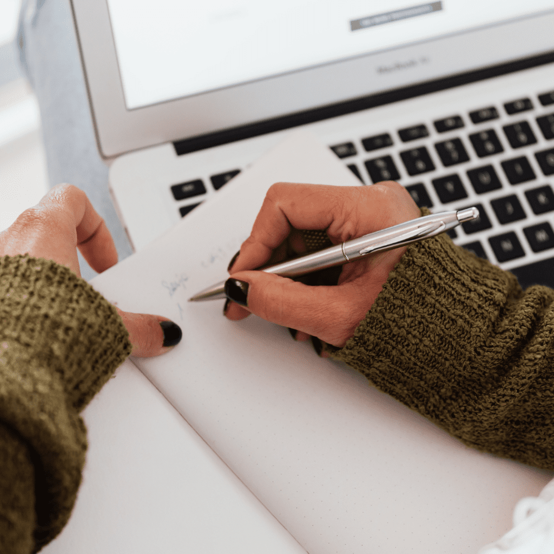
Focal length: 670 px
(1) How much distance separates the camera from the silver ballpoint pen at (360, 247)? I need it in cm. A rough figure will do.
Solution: 26 cm.
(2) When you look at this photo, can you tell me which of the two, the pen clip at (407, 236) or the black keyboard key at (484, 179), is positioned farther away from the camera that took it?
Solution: The black keyboard key.
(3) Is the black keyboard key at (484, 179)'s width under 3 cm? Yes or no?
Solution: Yes.
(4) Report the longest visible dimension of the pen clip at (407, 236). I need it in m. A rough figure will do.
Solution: 0.03 m.
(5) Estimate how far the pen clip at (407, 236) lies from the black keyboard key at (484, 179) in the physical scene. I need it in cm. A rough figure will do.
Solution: 10 cm.
